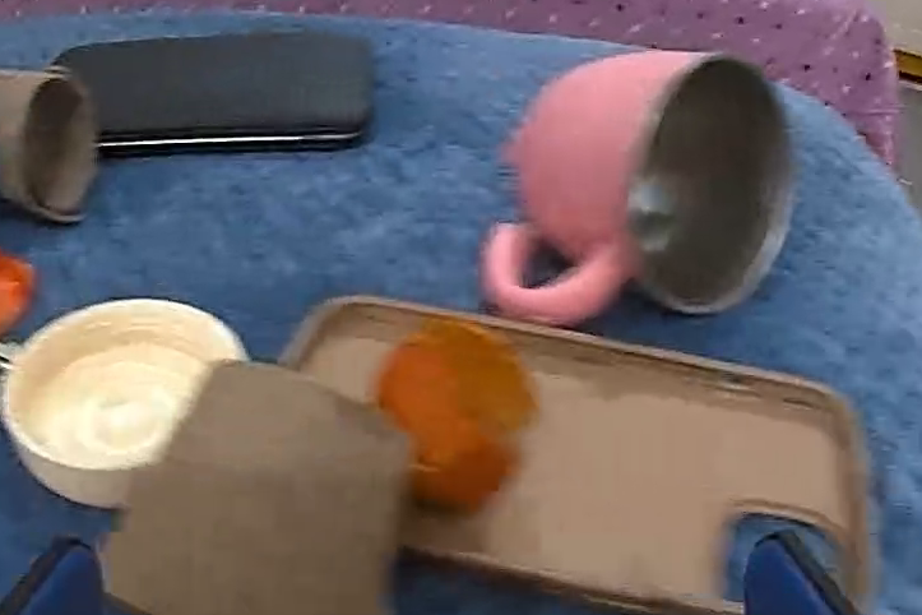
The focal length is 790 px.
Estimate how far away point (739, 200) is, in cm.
24.5
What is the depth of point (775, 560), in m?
0.098
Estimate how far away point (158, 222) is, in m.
0.262
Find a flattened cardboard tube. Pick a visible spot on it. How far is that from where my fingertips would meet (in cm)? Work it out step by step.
Where the fingertips would meet: at (426, 525), depth: about 12.9 cm
Flattened cardboard tube: at (267, 530), depth: about 13.6 cm
Forward = object depth - fingertip depth = 13.6 - 12.9 = 0.7 cm
Right of the fingertips: about -2.8 cm
Down from the fingertips: about 0.3 cm
Straight-line distance = sqrt(forward^2 + right^2 + down^2) = sqrt(0.7^2 + (-2.8)^2 + 0.3^2) = 2.9 cm
